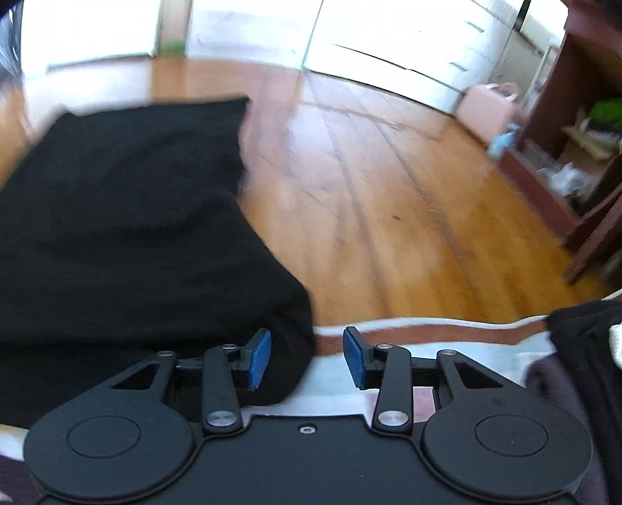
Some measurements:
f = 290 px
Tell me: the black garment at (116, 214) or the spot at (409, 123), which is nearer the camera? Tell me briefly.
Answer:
The closer one is the black garment at (116, 214).
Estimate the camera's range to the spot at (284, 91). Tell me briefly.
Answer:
21.7 inches, roughly.
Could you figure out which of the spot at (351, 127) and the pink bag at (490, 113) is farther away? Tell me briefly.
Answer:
The pink bag at (490, 113), it's more distant.
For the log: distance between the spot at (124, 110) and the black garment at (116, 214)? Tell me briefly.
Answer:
My estimate is 11.2 inches.
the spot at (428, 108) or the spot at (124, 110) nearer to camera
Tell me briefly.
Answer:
That's the spot at (124, 110).
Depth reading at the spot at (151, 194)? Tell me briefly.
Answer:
That's 9.5 inches.
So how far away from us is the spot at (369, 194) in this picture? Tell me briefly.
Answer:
The depth is 13.3 inches.
